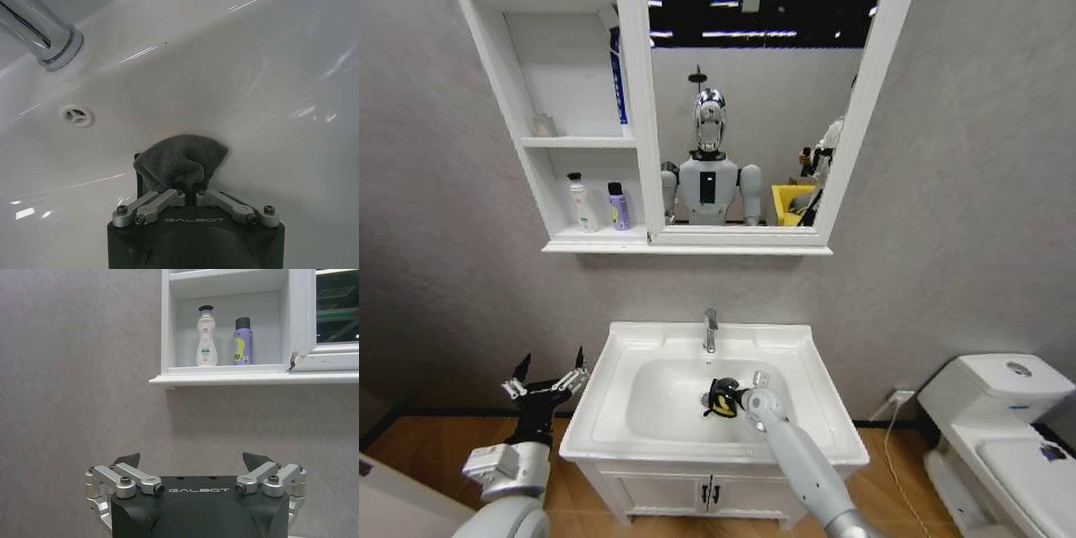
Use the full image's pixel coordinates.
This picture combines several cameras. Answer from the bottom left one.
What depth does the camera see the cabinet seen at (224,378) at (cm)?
45.7 cm, roughly.

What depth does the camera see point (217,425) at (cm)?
57.1 cm, roughly.

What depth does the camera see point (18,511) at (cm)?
70.8 cm, roughly.

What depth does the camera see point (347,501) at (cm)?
50.0 cm, roughly.

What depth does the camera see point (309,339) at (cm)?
42.8 cm, roughly.

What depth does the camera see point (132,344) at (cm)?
63.0 cm, roughly.

